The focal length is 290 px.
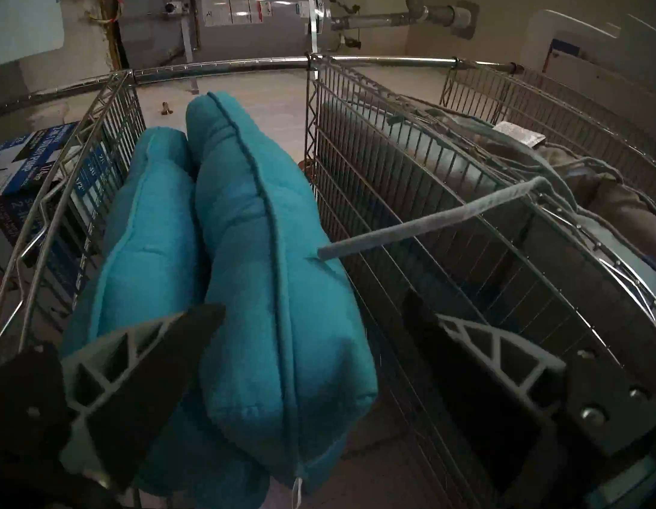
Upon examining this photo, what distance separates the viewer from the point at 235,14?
1.57m

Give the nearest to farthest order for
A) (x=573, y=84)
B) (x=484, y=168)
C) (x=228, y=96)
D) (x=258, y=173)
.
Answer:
(x=258, y=173), (x=484, y=168), (x=228, y=96), (x=573, y=84)

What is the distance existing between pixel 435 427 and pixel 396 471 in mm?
189

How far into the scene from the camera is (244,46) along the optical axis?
5.763 feet

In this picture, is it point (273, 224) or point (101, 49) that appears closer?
point (273, 224)

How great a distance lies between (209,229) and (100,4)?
193.9 cm

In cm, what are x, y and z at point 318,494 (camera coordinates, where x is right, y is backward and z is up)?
(-1.4, -52.2, -46.3)

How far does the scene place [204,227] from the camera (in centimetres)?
24.5

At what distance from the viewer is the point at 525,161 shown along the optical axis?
0.26m

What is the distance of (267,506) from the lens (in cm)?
49.9

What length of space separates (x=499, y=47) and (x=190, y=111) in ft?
8.13

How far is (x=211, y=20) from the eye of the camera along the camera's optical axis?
1527 millimetres

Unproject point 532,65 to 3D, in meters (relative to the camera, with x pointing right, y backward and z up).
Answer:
(0.614, -0.732, 0.546)

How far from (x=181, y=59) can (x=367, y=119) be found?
6.106ft

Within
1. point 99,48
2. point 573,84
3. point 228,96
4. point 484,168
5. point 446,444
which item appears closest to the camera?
point 484,168

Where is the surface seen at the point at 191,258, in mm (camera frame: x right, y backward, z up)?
(-112, -233, -4)

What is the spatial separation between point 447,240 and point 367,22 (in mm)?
2473

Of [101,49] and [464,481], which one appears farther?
[101,49]

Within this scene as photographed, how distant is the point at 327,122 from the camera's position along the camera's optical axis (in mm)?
578

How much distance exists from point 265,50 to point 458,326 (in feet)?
7.62

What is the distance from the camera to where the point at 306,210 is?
204mm

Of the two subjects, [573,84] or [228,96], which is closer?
[228,96]

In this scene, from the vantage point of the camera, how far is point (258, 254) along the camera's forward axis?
0.514ft
